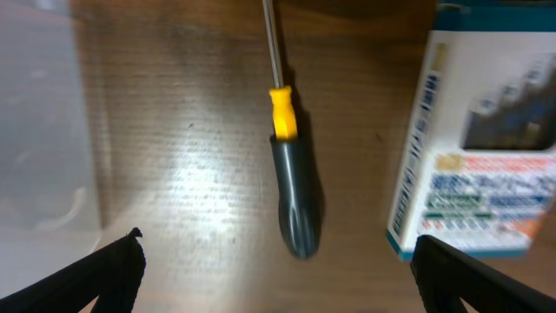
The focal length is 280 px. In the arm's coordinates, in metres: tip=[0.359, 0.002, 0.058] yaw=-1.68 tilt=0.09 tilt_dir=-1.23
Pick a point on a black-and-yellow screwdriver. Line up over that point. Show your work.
Black-and-yellow screwdriver: at (298, 212)
Spot straight below the gripper: (266, 169)
Offset right in the picture ≈ 0.016 m
Offset up in the picture ≈ -0.020 m
Picture right, in the arm's axes = (cos(yaw), sin(yaw)) = (cos(-1.68), sin(-1.68)) = (-0.109, -0.994)
Picture up, in the arm's axes = (-sin(yaw), cos(yaw)) = (0.994, -0.109)
Move = offset right × picture right + offset up × picture up = 0.016 × (-0.109, -0.994) + (-0.020) × (0.994, -0.109) = (-0.022, -0.014) m
New position = tip + move = (0.359, 0.002) + (-0.022, -0.014) = (0.337, -0.012) m
Distance to move = √((-0.022)² + (-0.014)²) = 0.026 m
Already lined up (within 0.02 m)? 0.026 ≥ 0.02, so no
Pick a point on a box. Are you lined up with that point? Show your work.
Box: at (473, 194)
Spot straight below the gripper: (266, 169)
Offset right in the picture ≈ 0.106 m
Offset up in the picture ≈ -0.005 m
Picture right, in the arm's axes = (cos(yaw), sin(yaw)) = (cos(-1.68), sin(-1.68)) = (-0.109, -0.994)
Picture up, in the arm's axes = (-sin(yaw), cos(yaw)) = (0.994, -0.109)
Move = offset right × picture right + offset up × picture up = 0.106 × (-0.109, -0.994) + (-0.005) × (0.994, -0.109) = (-0.017, -0.105) m
New position = tip + move = (0.359, 0.002) + (-0.017, -0.105) = (0.342, -0.103) m
Distance to move = √((-0.017)² + (-0.105)²) = 0.106 m
Lined up (within 0.02 m)? 0.106 ≥ 0.02, so no
